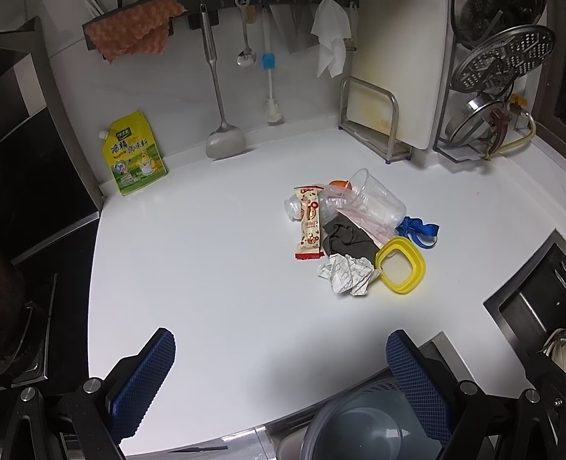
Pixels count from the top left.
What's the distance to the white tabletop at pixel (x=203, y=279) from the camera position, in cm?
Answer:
approximately 36.7 centimetres
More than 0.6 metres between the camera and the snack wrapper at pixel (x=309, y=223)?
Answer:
nope
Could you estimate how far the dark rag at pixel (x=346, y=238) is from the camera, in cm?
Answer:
approximately 36.2 centimetres
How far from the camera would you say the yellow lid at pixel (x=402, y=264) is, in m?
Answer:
approximately 0.366 metres
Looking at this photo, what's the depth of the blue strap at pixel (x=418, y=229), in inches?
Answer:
approximately 14.9 inches
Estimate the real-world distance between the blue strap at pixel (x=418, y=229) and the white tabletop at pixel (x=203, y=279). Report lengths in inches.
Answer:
approximately 13.3 inches
